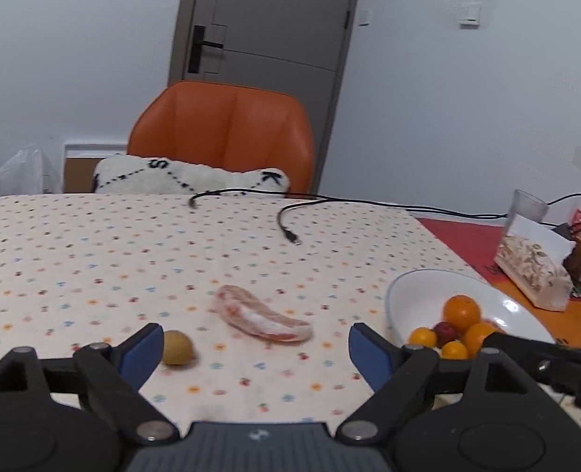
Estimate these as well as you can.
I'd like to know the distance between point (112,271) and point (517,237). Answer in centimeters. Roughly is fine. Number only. 59
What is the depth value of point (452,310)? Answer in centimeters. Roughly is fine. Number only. 31
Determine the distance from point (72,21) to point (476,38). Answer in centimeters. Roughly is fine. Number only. 166
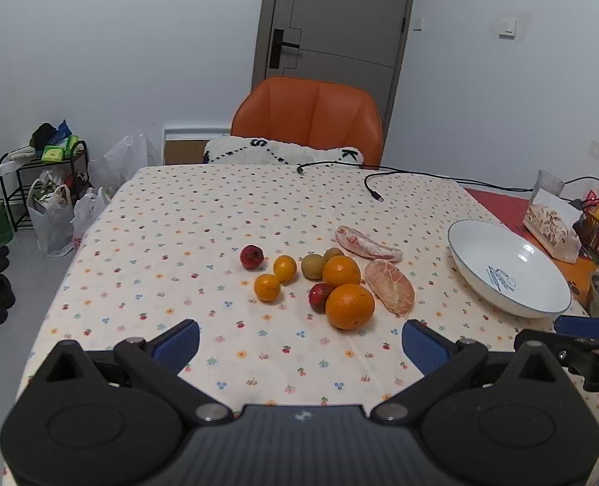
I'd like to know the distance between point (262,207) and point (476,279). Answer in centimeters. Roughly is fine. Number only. 30
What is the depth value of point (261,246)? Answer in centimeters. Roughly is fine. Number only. 36
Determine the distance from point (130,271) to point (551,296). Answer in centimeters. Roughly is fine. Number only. 53
